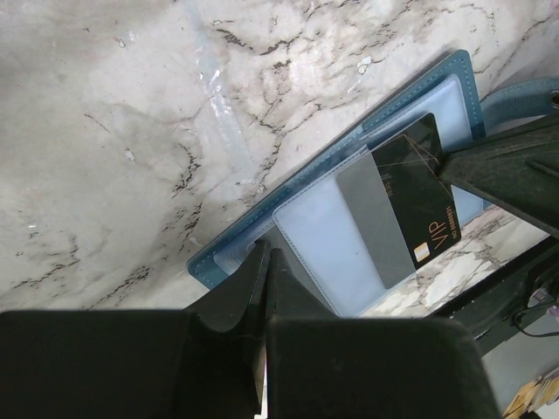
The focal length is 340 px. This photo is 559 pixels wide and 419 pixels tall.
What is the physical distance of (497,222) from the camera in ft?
0.833

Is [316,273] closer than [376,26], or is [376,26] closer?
[376,26]

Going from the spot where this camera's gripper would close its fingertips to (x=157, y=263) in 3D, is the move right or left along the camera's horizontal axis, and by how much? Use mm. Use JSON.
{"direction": "left", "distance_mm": 46}

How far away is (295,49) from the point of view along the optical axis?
0.411 feet

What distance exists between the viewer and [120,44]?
4.00 inches

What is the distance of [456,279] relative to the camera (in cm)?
27.1

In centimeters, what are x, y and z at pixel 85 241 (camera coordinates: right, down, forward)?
(-7.3, 1.0, 12.7)

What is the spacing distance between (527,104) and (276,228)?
6.05 inches

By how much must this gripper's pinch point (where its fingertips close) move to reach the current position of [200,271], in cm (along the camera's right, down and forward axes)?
(-3.0, 0.7, 0.4)

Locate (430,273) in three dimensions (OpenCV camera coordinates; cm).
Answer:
(10.8, 4.4, 24.8)

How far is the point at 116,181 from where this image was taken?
4.76 inches

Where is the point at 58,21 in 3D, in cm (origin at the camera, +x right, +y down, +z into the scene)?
(-6.2, -5.3, 9.3)

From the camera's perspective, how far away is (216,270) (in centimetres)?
15.5

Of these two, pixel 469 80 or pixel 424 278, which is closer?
pixel 469 80

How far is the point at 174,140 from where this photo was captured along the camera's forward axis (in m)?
0.123

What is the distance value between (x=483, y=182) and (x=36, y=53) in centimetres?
17.9

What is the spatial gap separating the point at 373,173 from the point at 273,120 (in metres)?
0.053

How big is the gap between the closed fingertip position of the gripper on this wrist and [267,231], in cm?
1.1

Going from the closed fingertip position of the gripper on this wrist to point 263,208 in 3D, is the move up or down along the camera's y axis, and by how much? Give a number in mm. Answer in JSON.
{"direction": "up", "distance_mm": 21}

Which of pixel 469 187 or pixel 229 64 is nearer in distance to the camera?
pixel 229 64

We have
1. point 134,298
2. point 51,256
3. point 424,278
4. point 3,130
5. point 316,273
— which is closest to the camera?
point 3,130

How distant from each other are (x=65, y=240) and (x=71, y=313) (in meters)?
0.107

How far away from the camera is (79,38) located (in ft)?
0.318

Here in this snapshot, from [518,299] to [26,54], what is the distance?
1.384ft

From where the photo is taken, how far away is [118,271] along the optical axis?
139 mm

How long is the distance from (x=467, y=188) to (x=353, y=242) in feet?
0.199

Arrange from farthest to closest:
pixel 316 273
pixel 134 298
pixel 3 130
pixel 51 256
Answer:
pixel 316 273, pixel 134 298, pixel 51 256, pixel 3 130
